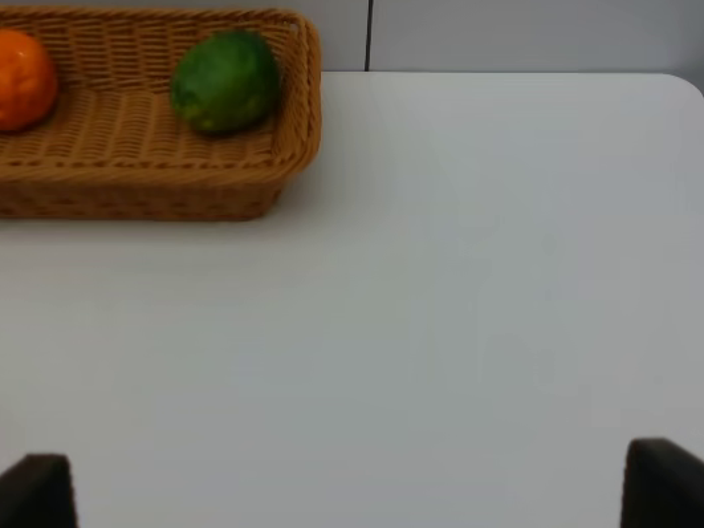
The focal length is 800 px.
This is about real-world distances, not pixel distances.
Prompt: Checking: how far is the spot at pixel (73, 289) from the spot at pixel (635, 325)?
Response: 34.7 cm

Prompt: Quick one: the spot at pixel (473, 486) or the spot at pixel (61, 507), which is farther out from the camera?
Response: the spot at pixel (473, 486)

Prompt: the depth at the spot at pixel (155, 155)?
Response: 57.6 cm

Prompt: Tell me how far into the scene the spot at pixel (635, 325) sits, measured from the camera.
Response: 49.2 cm

